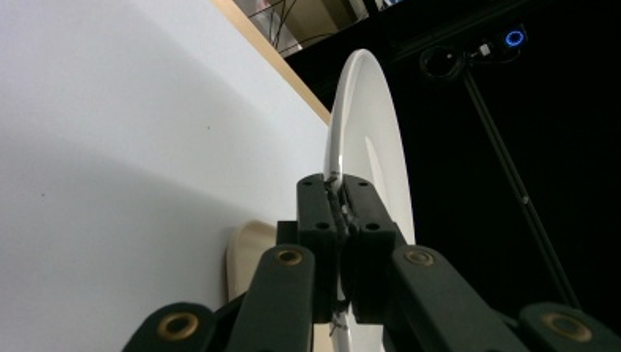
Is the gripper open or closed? Closed on a white dish
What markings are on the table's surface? The pale surface is mostly plain, with a few tiny dark specks.
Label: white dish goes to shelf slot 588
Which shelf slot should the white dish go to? Slot 588
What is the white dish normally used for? It is normally used for serving or holding food.
Is it pixel [394, 337] or the plate at [364, 141] that's farther from the camera? plate at [364, 141]
